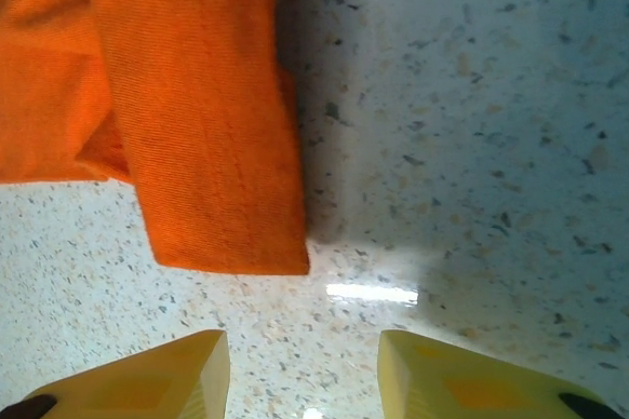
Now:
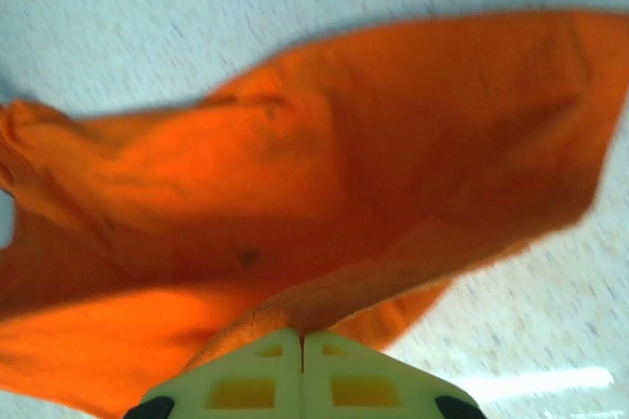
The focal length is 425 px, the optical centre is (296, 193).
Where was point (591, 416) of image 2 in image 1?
out of view
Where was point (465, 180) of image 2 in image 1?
out of view
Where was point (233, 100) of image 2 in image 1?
out of view
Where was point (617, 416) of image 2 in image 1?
out of view
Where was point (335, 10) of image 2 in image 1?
out of view
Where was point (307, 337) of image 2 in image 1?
on the gripper
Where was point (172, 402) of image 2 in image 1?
on the gripper
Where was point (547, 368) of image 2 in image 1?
out of view
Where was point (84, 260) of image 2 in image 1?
out of view
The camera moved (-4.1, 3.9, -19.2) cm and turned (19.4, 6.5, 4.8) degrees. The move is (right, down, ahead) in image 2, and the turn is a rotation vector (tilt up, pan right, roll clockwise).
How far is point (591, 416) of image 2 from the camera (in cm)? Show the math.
In image 1: out of view, so can't triangulate
Depth: about 23.5 cm
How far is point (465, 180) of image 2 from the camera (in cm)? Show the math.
In image 1: out of view, so can't triangulate
Depth: about 24.3 cm
